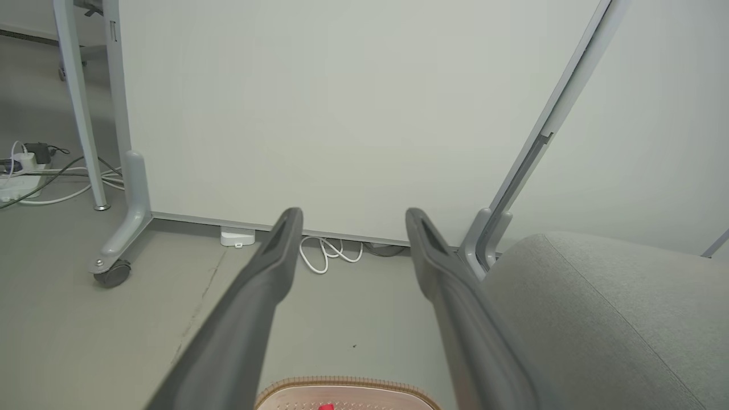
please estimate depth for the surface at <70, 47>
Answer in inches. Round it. From the lens, the surface at <70, 47> is about 23 inches away.
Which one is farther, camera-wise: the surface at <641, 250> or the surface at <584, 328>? Looking at the surface at <641, 250> and the surface at <584, 328>, the one further back is the surface at <641, 250>.
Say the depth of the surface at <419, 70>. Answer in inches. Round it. Relative to the camera, the surface at <419, 70> sits at a depth of 24 inches.
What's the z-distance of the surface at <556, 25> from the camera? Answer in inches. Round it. Seen from the camera, the surface at <556, 25> lies at a depth of 23 inches.
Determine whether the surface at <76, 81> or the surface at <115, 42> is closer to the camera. The surface at <76, 81> and the surface at <115, 42> differ in depth, and the closer of them is the surface at <115, 42>.
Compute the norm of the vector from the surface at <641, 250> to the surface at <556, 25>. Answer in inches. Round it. Going straight from the surface at <641, 250> to the surface at <556, 25> covers 21 inches.
